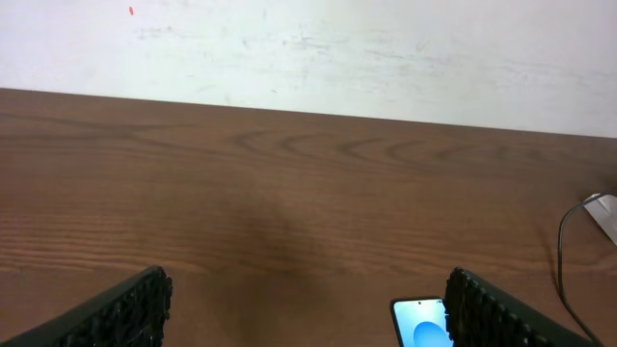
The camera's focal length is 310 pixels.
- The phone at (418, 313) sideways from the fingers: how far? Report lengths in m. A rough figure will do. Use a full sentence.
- To be in line with the phone at (418, 313), the fingertips should slide 0.13 meters to the right.
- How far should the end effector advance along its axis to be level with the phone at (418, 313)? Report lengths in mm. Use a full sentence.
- Measured along the approach axis, the fingertips are short of the phone at (418, 313) by 201 millimeters.
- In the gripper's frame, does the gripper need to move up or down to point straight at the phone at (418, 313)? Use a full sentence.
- To aim directly at the phone at (418, 313), the end effector must shift, in its own frame, down.
